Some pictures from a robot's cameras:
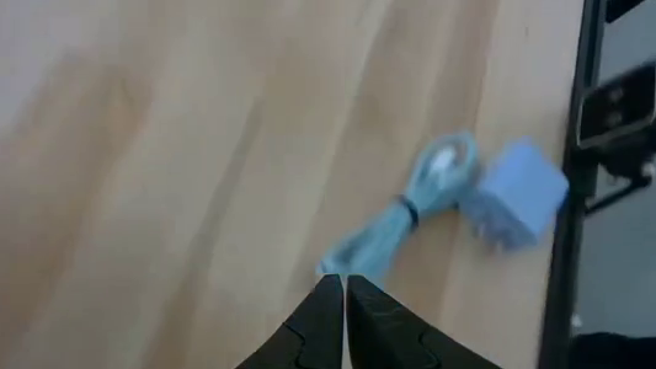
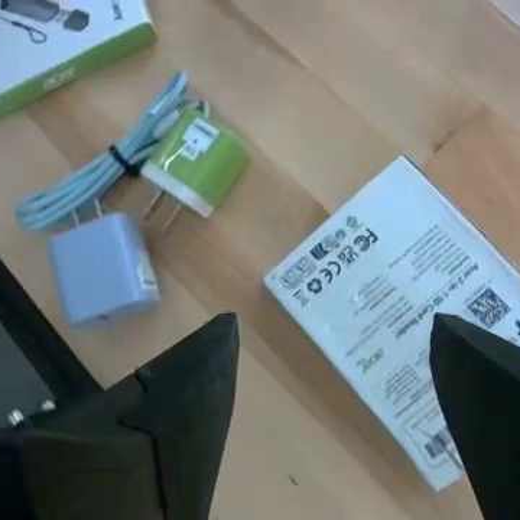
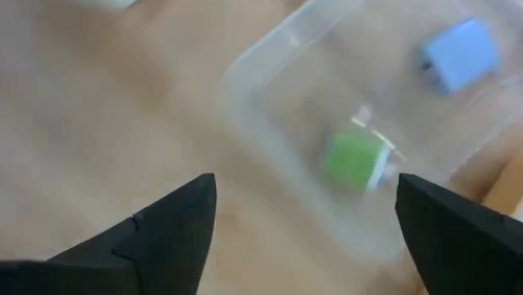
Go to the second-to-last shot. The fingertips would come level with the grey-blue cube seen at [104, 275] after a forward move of 100 millimeters.
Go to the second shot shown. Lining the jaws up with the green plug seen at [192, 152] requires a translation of 57 millimeters to the left and 28 millimeters up.
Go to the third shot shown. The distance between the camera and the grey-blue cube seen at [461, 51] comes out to 235 millimeters.
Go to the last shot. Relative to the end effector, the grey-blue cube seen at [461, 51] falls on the right.
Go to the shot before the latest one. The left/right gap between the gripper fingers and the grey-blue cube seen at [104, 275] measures 98 millimeters to the left.
